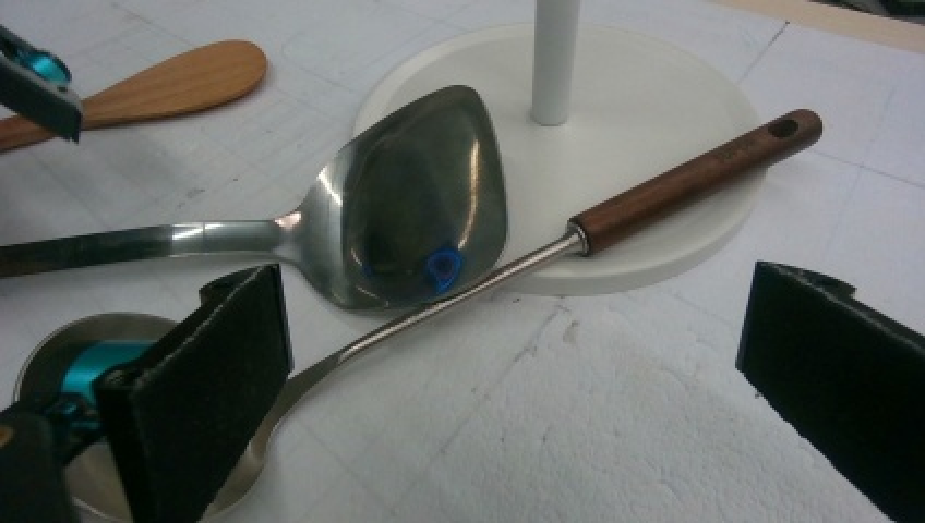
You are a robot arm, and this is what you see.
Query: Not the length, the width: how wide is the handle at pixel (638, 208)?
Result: 15 mm.
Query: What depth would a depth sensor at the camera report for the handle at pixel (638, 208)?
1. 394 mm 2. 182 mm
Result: 2.
